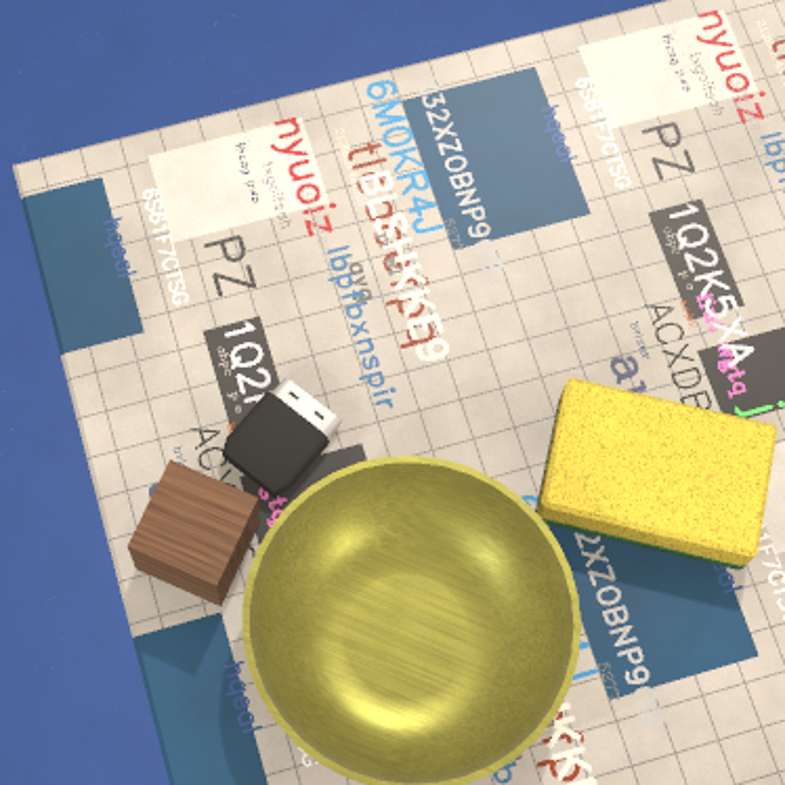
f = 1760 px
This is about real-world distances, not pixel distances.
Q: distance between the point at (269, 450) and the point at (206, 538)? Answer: 0.059 metres
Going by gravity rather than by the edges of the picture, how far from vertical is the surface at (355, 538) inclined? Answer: 54 deg
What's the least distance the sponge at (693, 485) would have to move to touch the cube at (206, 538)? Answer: 0.118 metres
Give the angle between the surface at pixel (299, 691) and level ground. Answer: 44 deg
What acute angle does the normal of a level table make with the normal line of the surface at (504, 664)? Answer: 32 deg
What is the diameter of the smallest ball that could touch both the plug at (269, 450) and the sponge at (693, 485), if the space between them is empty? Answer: 0.090 metres
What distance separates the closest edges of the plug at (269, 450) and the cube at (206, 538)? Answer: 0.012 metres
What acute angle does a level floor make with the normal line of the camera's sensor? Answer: 71 deg
